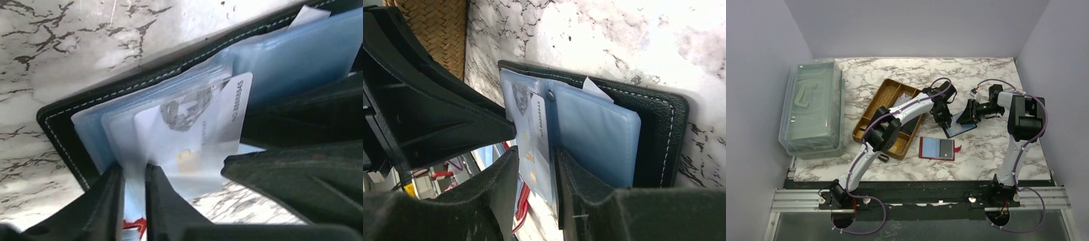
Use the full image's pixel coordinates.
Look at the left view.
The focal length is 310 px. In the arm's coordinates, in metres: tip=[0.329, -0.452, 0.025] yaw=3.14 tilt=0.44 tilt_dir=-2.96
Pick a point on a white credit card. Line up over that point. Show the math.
White credit card: at (197, 129)
Going straight down, the gripper lands at: (134, 170)
Offset right in the picture: about 0.030 m
Offset up in the picture: about 0.020 m
Picture right, in the arm's axes = (cos(yaw), sin(yaw)) = (cos(3.14), sin(3.14)) = (-1.000, 0.002)
Picture up, in the arm's axes = (-sin(yaw), cos(yaw)) = (-0.002, -1.000)
Move = offset right * picture right + offset up * picture up = 0.030 * (-1.000, 0.002) + 0.020 * (-0.002, -1.000) = (-0.030, -0.020) m
New position = tip + move = (0.329, -0.452) + (-0.030, -0.020) = (0.299, -0.472) m
Distance to move = sqrt((-0.030)^2 + (-0.020)^2) = 0.036 m
Lined up before moving (within 0.02 m)? 0.036 >= 0.02, so no
